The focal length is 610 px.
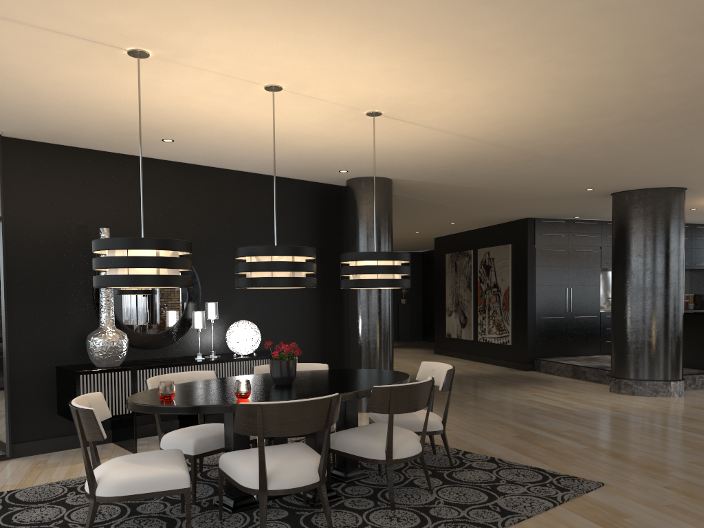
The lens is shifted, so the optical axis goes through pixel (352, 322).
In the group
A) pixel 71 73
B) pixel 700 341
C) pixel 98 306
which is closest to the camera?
pixel 71 73

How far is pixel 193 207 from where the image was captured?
623 cm

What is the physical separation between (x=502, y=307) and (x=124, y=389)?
26.2 feet

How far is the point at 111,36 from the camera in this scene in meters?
3.20

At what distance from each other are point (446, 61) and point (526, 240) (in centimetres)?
763

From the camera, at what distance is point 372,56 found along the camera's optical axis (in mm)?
3491

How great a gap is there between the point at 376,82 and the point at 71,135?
2.77 m

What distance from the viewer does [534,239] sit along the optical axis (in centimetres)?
1079

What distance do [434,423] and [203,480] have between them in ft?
5.84

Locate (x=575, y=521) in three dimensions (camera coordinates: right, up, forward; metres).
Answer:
(1.33, -1.19, 3.62)

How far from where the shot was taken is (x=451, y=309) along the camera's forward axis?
13.5 m

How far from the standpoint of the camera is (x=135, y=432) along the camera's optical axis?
529 centimetres

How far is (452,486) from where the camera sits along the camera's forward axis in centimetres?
426

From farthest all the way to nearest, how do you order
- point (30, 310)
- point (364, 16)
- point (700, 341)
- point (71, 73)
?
1. point (700, 341)
2. point (30, 310)
3. point (71, 73)
4. point (364, 16)

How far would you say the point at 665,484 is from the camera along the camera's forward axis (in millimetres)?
4313

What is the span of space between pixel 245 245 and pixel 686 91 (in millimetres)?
4320

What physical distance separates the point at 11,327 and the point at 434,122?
393 cm

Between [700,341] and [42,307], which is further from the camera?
[700,341]

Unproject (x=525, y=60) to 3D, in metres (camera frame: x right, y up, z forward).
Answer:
(1.03, 1.54, 3.59)

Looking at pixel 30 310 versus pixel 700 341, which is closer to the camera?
pixel 30 310

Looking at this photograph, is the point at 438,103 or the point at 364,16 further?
the point at 438,103

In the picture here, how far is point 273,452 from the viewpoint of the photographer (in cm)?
356

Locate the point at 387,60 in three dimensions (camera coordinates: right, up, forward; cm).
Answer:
(21, 154, 356)
